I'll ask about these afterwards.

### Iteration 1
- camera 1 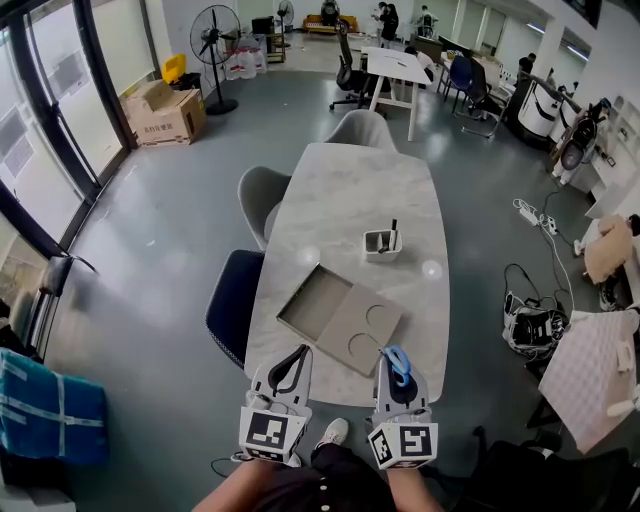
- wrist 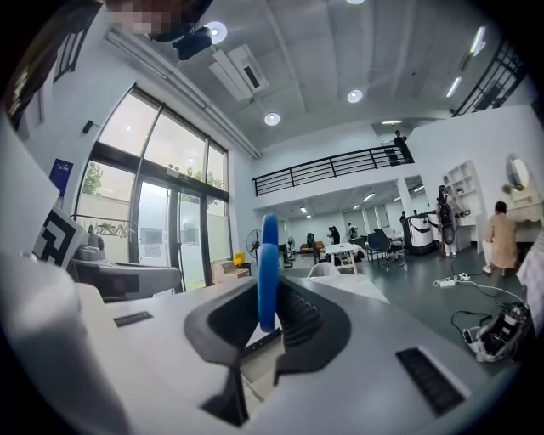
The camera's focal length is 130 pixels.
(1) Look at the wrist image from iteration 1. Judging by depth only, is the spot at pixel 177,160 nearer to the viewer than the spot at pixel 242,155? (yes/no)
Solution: Yes.

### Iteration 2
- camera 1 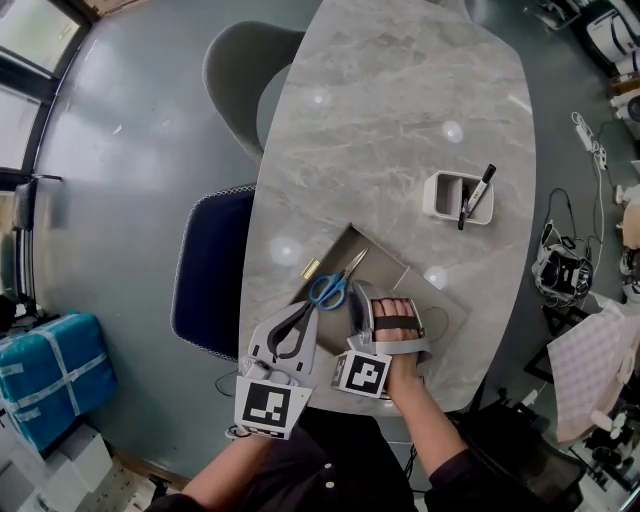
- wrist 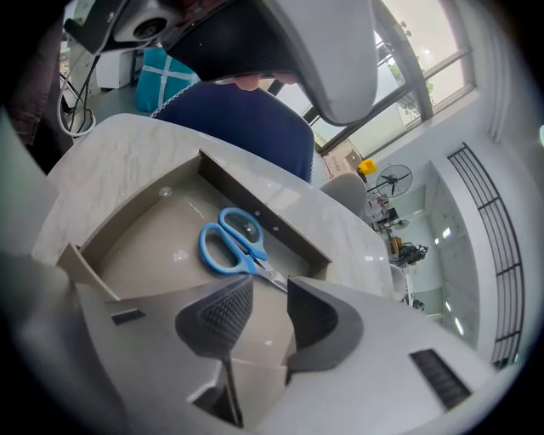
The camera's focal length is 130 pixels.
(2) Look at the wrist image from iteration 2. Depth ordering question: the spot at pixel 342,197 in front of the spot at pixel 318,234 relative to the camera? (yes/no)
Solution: No.
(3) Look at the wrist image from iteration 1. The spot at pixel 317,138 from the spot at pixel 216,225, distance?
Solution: 4.47 m.
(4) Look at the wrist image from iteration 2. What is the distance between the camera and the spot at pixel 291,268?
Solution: 0.20 m.
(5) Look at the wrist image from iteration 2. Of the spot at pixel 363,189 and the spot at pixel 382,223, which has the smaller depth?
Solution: The spot at pixel 363,189.
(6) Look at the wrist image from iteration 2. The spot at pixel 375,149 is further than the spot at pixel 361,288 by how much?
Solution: 1.94 m.
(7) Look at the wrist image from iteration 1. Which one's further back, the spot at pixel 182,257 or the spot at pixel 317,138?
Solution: The spot at pixel 317,138.
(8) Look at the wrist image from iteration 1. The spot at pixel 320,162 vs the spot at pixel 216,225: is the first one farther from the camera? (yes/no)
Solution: Yes.
